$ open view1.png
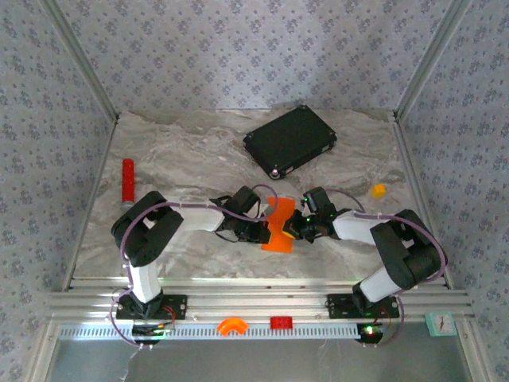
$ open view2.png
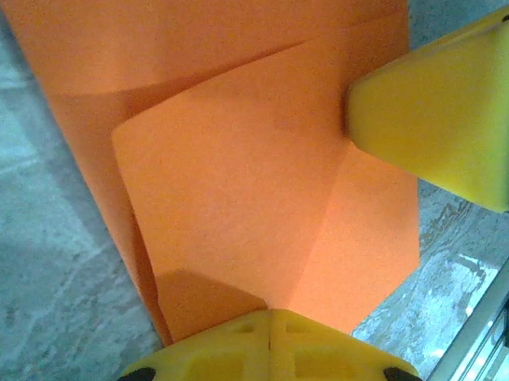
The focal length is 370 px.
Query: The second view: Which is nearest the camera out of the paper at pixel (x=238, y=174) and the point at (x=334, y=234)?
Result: The paper at pixel (x=238, y=174).
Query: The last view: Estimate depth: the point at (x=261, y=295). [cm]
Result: Around 8.7 cm.
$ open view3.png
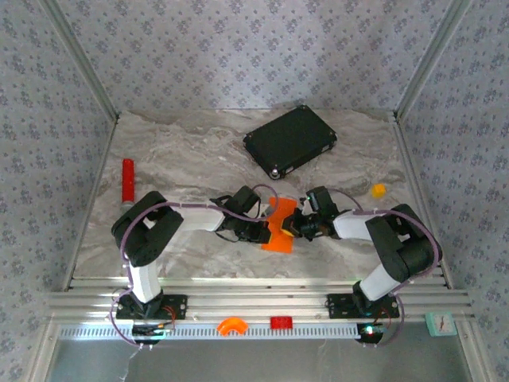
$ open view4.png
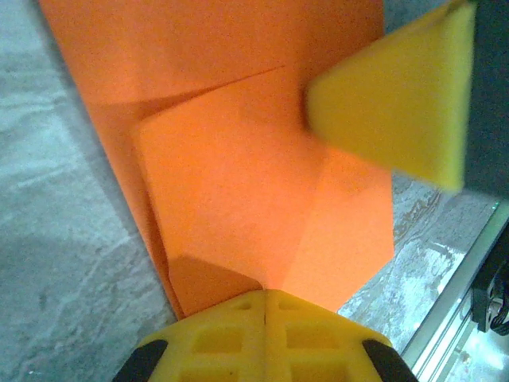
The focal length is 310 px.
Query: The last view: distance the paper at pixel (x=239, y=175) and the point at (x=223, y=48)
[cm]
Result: Around 2.9 cm.
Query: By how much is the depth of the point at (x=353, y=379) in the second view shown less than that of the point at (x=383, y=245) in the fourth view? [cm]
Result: 7.1 cm.
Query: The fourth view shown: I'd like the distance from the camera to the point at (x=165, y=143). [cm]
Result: Around 6.3 cm.
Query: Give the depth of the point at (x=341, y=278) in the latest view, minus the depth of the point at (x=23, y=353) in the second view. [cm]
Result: 5.6 cm.
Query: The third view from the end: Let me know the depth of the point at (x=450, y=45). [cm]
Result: Around 6.8 cm.
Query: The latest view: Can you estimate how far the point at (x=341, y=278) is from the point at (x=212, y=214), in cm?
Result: Around 6.5 cm.
